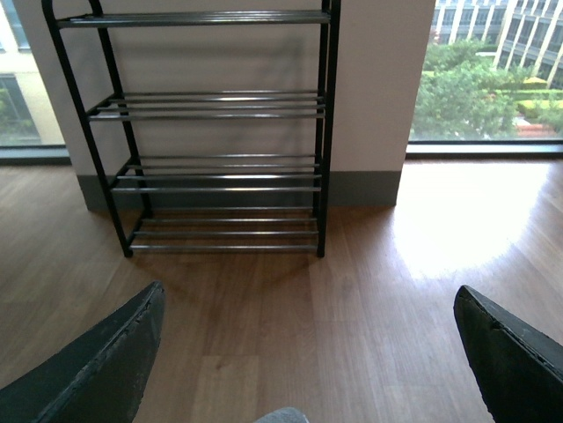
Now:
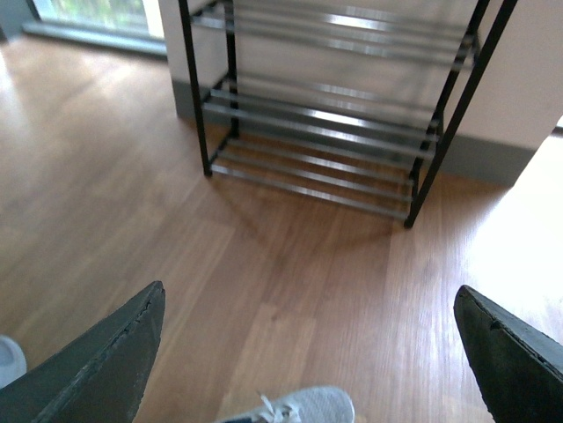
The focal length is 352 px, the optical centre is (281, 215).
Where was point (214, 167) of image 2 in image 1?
[133, 247]
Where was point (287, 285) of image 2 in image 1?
[225, 334]
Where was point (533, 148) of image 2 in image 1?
[398, 170]
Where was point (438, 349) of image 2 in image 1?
[370, 348]
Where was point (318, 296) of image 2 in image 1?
[256, 335]
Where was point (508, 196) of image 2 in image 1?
[394, 212]
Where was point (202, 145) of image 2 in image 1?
[118, 227]
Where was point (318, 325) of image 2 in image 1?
[261, 360]
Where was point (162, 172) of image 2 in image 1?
[80, 263]
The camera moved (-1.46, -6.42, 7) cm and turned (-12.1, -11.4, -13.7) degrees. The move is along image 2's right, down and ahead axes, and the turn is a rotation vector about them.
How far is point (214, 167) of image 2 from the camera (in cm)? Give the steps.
Same point in image 1: (133, 247)
Lens distortion: small
With the camera's turn undone = (133, 247) rotated by (12.1, 11.4, 13.7) degrees = (214, 147)
Shift in y = 147 - 167 = -20 px
Pixels from centre = 147 - 215 = -68 px
Depth = (focal length * move down - pixels from centre * move ahead) / shift = (352 * (-6.42) - (-68) * 7) / (-20) = (-2259.84 - (-476)) / (-20) = -1783.84 / (-20) = 89.2 cm
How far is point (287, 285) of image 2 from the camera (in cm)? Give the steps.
Same point in image 1: (225, 334)
Lens distortion: small
With the camera's turn undone = (225, 334) rotated by (12.1, 11.4, 13.7) degrees = (280, 247)
Shift in y = 247 - 285 = -38 px
Pixels from centre = 247 - 215 = 32 px
Depth = (focal length * move down - pixels from centre * move ahead) / shift = (352 * (-6.42) - 32 * 7) / (-38) = (-2259.84 - 224) / (-38) = -2483.84 / (-38) = 65.4 cm
